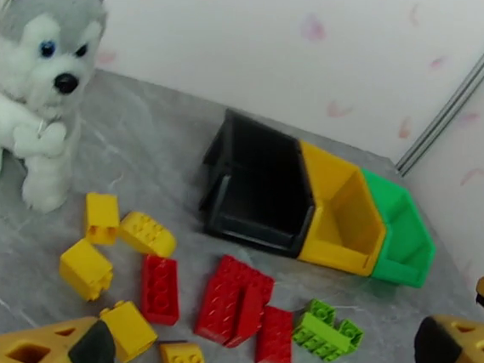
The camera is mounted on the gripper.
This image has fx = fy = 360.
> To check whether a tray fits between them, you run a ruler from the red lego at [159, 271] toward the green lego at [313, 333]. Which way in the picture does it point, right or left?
Right.
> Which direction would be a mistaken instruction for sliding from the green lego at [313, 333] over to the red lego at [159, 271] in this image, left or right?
Right.
